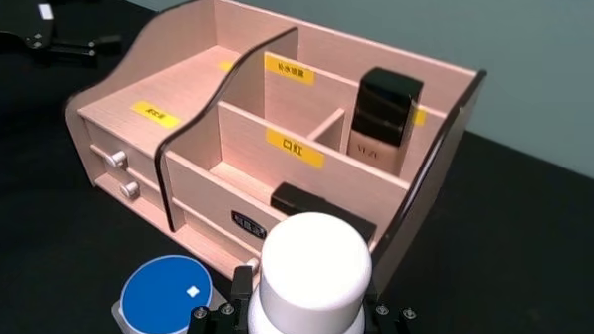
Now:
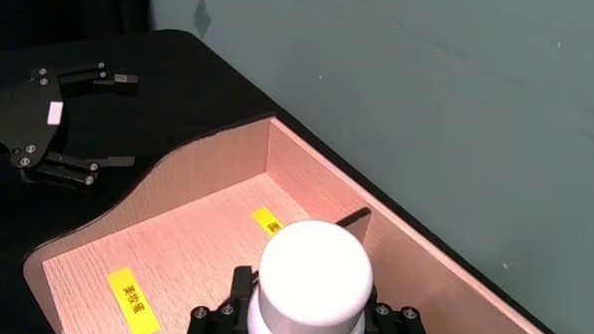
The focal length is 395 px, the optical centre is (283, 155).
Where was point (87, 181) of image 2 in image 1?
[90, 53]
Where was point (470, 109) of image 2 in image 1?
out of view
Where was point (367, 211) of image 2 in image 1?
[296, 28]
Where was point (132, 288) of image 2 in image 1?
[151, 109]
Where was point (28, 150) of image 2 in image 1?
[36, 37]
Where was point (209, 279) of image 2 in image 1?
[201, 96]
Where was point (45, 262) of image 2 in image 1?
[79, 109]
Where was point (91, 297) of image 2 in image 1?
[125, 117]
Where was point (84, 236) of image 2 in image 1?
[102, 89]
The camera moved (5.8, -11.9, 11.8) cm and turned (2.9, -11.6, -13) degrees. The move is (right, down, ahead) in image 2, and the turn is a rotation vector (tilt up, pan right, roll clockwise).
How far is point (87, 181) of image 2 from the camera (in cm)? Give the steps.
Same point in image 1: (90, 53)
Lens distortion: small
Without the rotation = (90, 53) rotated by (-2.9, 11.6, 13) degrees = (205, 51)
Parallax in y = 51 - 181 = -130 px
Pixels from centre = 51 - 155 = -104 px
Depth = (focal length * move down - pixels from centre * move ahead) / parallax = (395 * (-11.9) - (-104) * 11.8) / (-130) = (-4700.5 - (-1227.2)) / (-130) = -3473.3 / (-130) = 26.7 cm
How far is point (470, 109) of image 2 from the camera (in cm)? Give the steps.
Same point in image 1: out of view, so can't triangulate
Depth: about 34.9 cm
